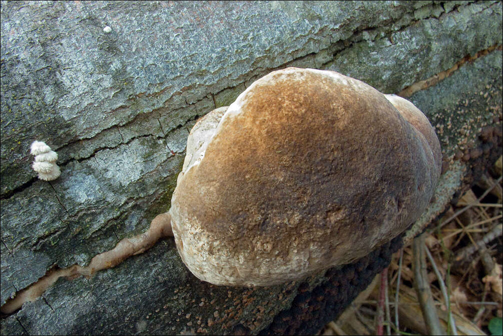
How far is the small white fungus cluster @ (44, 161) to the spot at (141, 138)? 6.1cm
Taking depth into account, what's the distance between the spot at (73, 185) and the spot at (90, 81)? 6.6cm
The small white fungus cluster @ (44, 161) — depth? 32.4cm
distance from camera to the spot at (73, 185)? 33.4cm
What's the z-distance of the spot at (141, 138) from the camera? 35.2cm
